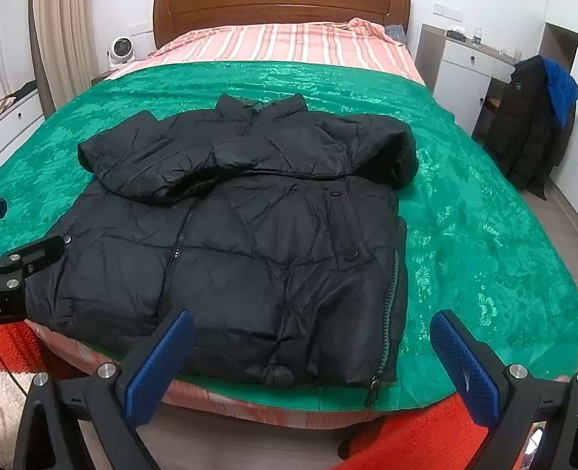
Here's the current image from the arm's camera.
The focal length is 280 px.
the spot at (120, 52) depth (from camera) (feet) = 5.4
foreground pick, the spot at (212, 6) vs the spot at (468, 207) = spot at (468, 207)
the spot at (200, 6) to the spot at (444, 284) dist (feet) = 7.5
estimated depth of the spot at (444, 284) (feet) = 1.0
the spot at (237, 382) z-depth (feet) = 0.7
